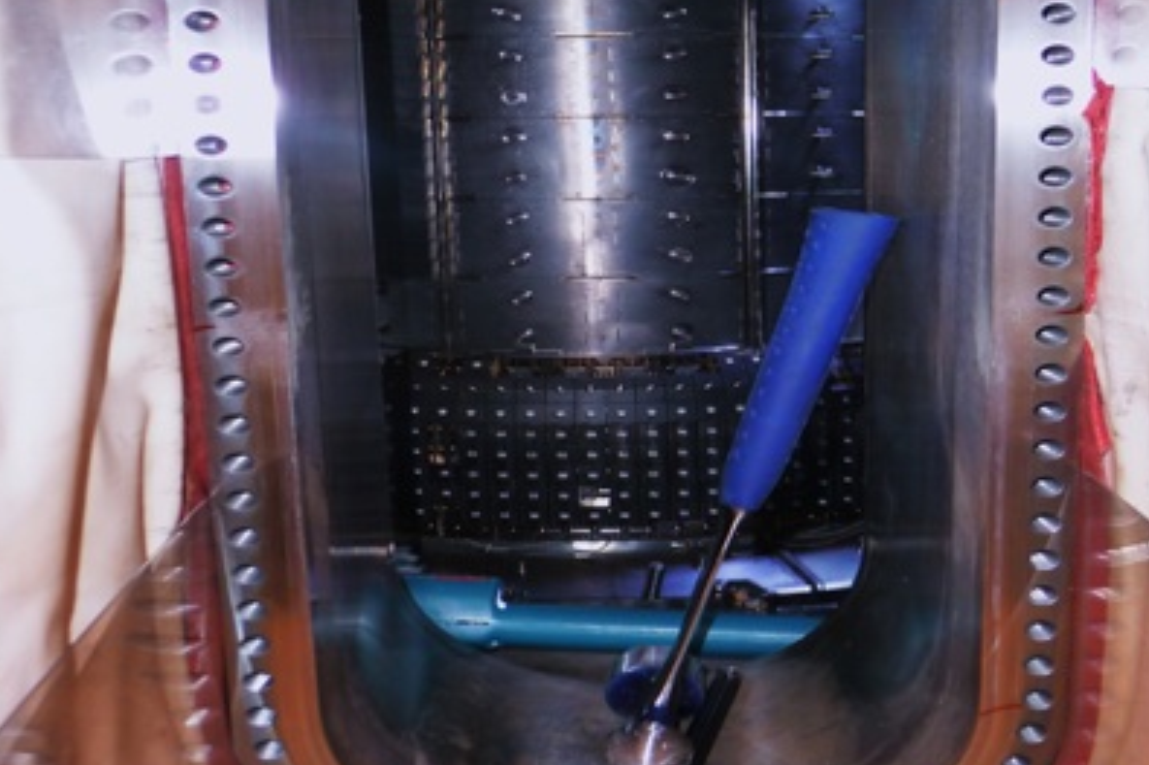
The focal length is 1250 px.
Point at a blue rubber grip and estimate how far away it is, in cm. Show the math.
Position in the image: (804, 347)
Endpoints: (734, 507), (859, 213)
Span in the image = sqrt((859 - 734)^2 + (507 - 213)^2) = 319 px
True span: about 22.9 cm
Distance = focal length * true span / span in the image = 1250 * 22.9 / 319 = 89.7 cm
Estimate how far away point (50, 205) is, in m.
0.688
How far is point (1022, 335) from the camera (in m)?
0.773
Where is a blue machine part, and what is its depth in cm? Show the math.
Position in the image: (589, 621)
Endpoints: (414, 600), (810, 632)
Span in the image = sqrt((810 - 414)^2 + (632 - 600)^2) = 397 px
True span: about 39.8 cm
Distance = focal length * true span / span in the image = 1250 * 39.8 / 397 = 125.3 cm
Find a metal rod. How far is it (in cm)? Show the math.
Position in the image: (690, 621)
Endpoints: (653, 717), (737, 510)
Span in the image = sqrt((737 - 653)^2 + (717 - 510)^2) = 223 px
True span: about 16.2 cm
Distance = focal length * true span / span in the image = 1250 * 16.2 / 223 = 90.8 cm
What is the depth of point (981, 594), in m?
0.800
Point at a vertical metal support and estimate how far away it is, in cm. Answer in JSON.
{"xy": [751, 149], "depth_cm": 154.9}
